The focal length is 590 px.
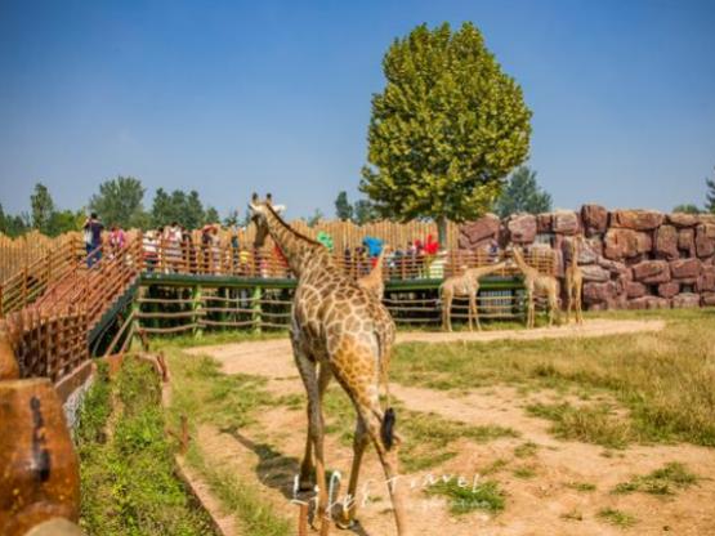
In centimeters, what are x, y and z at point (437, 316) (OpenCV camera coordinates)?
(338, 204, 2509)

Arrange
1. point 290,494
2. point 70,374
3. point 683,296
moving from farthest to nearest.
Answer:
point 683,296 → point 70,374 → point 290,494

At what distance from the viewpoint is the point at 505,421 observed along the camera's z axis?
8.09 m

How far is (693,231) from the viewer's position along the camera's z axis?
30.3 meters

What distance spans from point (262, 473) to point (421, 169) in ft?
66.1

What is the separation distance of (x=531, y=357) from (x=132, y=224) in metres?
64.4

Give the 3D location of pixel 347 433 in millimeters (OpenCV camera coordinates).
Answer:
(-137, 2214, 7955)

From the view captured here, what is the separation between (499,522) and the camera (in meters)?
5.17

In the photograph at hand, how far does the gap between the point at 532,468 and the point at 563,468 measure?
12.2 inches

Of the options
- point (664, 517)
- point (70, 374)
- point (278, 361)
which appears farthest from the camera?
point (278, 361)

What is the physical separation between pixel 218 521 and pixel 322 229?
24307 millimetres

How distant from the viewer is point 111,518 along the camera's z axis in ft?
19.3

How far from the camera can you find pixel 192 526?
17.8ft

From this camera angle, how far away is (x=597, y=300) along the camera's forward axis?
97.9ft

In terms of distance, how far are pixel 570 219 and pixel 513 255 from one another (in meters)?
9.46

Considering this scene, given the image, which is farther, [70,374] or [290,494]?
[70,374]

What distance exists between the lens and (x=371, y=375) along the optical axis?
4.95m

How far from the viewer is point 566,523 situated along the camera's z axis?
502 cm

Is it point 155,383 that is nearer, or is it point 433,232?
point 155,383

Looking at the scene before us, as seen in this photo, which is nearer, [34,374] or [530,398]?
[34,374]

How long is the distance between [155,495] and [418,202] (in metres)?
20.4

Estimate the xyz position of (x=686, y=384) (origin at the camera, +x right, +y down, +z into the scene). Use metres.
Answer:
(4.90, 1.74, 8.81)

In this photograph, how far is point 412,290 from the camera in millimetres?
24833
